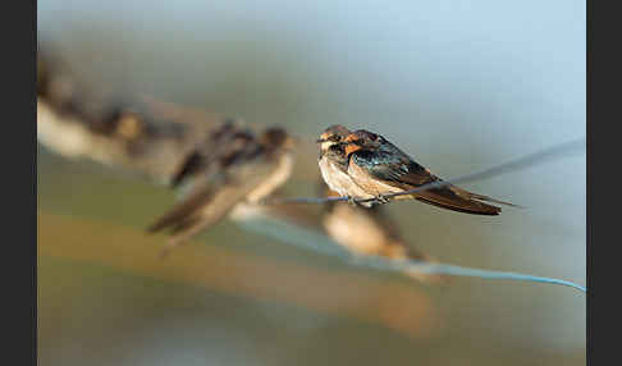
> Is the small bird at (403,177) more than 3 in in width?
No.
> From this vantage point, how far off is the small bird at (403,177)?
Around 25.3 in.
